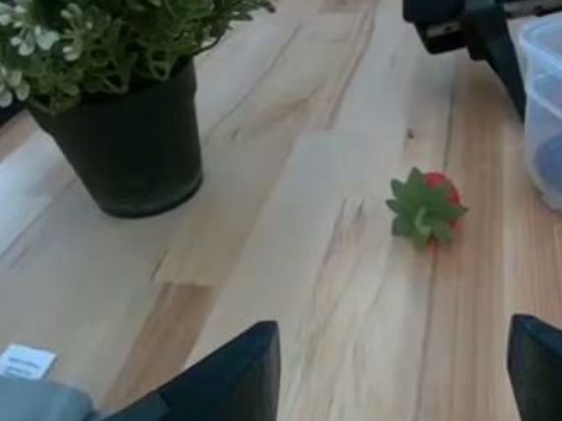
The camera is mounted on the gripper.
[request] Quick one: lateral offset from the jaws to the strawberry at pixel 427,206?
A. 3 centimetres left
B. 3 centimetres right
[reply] B.
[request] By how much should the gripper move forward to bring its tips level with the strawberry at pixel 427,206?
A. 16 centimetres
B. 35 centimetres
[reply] A.
